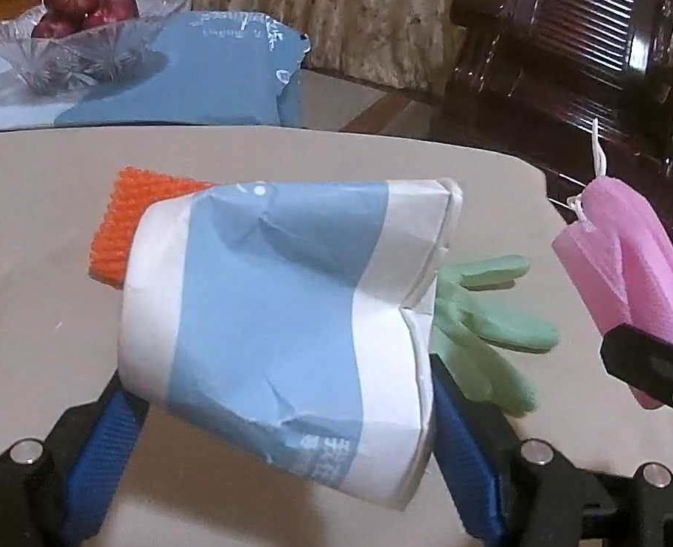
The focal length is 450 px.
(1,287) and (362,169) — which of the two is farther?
(362,169)

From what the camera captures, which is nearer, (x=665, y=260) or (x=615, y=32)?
(x=665, y=260)

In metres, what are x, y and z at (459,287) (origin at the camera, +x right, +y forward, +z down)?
(0.070, 0.252, 0.008)

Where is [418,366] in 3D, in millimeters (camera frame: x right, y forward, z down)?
(20, 108, 22)

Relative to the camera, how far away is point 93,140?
1.157 ft

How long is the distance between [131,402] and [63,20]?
51.5cm

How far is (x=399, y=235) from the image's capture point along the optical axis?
0.106 m

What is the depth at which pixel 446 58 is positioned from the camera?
1846 mm

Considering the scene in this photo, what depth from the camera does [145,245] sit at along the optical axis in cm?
8.7

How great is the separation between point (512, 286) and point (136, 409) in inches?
10.06

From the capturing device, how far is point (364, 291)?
0.111 metres

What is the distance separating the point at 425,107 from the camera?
6.057ft

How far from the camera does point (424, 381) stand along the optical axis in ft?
0.345

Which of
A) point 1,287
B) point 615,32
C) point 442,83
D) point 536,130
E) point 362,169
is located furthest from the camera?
point 442,83

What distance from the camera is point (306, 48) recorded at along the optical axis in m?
0.830

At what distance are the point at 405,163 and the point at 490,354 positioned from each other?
212 mm

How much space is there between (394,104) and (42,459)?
6.382ft

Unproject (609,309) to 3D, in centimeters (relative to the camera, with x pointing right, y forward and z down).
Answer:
(9.6, 13.8, 1.3)

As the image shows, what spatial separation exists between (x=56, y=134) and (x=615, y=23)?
1774mm

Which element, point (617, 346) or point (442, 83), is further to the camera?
point (442, 83)

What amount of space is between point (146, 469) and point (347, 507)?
86 millimetres

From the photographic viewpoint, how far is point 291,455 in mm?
93

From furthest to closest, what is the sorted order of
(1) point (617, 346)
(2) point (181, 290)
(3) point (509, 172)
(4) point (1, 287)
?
(3) point (509, 172) → (4) point (1, 287) → (1) point (617, 346) → (2) point (181, 290)
